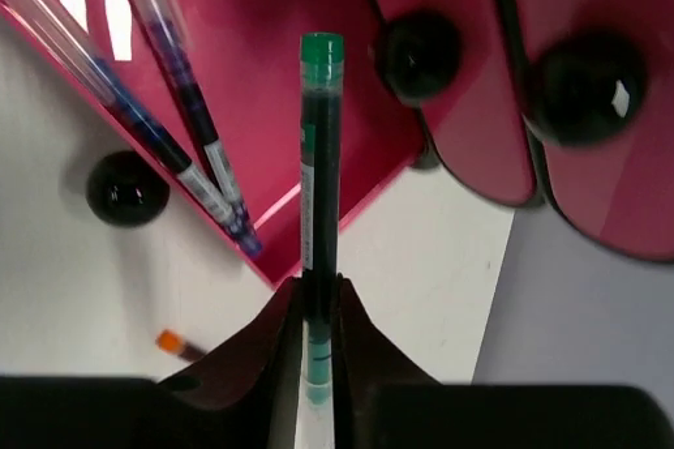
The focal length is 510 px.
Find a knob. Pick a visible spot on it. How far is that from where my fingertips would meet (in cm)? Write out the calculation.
Where the fingertips would meet: at (317, 284), depth: about 14.9 cm
Knob: at (587, 82), depth: about 12.1 cm
Ahead = object depth - fingertip depth = 12.1 - 14.9 = -2.8 cm
Right of the fingertips: about 6.5 cm
Down from the fingertips: about -5.1 cm
Total distance = sqrt(ahead^2 + right^2 + down^2) = sqrt((-2.8)^2 + 6.5^2 + (-5.1)^2) = 8.7 cm
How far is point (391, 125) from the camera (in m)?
0.269
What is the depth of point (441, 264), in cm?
40.7
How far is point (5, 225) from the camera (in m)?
0.193
